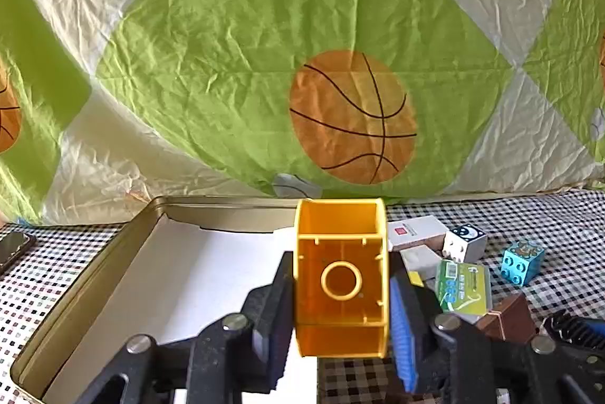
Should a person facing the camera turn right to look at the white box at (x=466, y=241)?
No.
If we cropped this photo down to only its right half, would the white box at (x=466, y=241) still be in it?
Yes.
